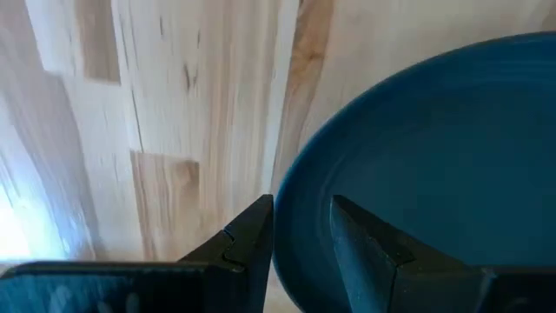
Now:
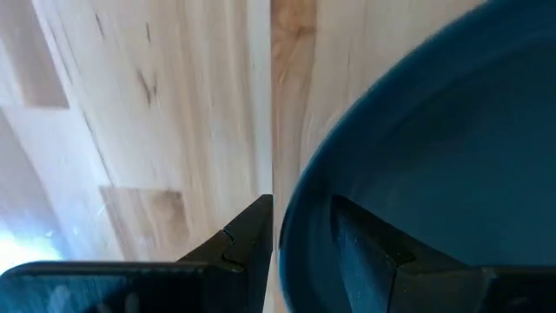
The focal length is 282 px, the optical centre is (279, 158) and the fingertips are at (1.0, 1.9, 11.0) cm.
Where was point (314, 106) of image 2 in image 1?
[314, 110]
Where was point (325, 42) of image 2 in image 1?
[329, 66]
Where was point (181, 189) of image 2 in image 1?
[199, 161]
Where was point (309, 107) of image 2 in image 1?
[311, 111]
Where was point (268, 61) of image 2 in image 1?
[285, 73]
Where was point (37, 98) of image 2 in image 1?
[95, 73]
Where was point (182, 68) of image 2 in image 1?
[220, 67]
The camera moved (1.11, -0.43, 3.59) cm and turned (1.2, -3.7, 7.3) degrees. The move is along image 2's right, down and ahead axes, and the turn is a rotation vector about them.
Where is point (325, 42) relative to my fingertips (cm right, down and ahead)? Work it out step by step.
Match in image 1: (329, 66)
Lens distortion: small
Corrected for the turn = (329, 66) rotated by (-1.2, 3.7, -7.3) degrees = (336, 65)
Parallax in y = 65 - 42 = 23 px
Pixels from centre = 65 - 158 = -93 px
Depth = (focal length · move down - pixels from centre · move ahead) / parallax = (282 · (-0.43) - (-93) · 3.59) / 23 = (-121.26 - (-333.87)) / 23 = 212.61 / 23 = 9.2 cm
Right of the camera = (x - centre x) · depth / focal length = (325 - 279) · 9.2 / 282 = 1.5 cm
Down from the camera = (y - centre y) · depth / focal length = (42 - 158) · 9.2 / 282 = -3.8 cm
Offset = (right, down, depth) - fingertips = (1.5, -3.8, 9.2) - (1.0, 1.9, 11.0) = (0.5, -5.7, -1.8) cm
Between the fingers? no
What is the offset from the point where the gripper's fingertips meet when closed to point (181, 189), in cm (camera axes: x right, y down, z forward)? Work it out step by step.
Match in image 1: (199, 161)
Lens distortion: small
Corrected for the turn = (199, 161) rotated by (-1.2, 3.7, -7.3) degrees = (220, 176)
Parallax in x = 220 - 181 = 39 px
Pixels from centre = 220 - 279 = -59 px
Depth = (focal length · move right - pixels from centre · move ahead) / parallax = (282 · 1.11 - (-59) · 3.59) / 39 = (313.02 - (-211.81)) / 39 = 524.83 / 39 = 13.5 cm
Right of the camera = (x - centre x) · depth / focal length = (181 - 279) · 13.5 / 282 = -4.7 cm
Down from the camera = (y - centre y) · depth / focal length = (189 - 158) · 13.5 / 282 = 1.5 cm
Offset = (right, down, depth) - fingertips = (-4.7, 1.5, 13.5) - (1.0, 1.9, 11.0) = (-5.7, -0.4, 2.5) cm
Between the fingers? no
